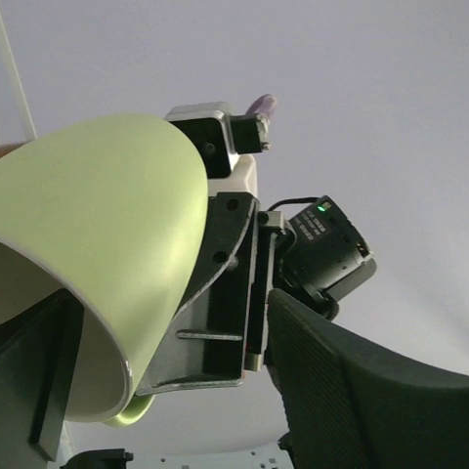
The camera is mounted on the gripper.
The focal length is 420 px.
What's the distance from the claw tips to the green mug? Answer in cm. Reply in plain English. My estimate: 5.6 cm.
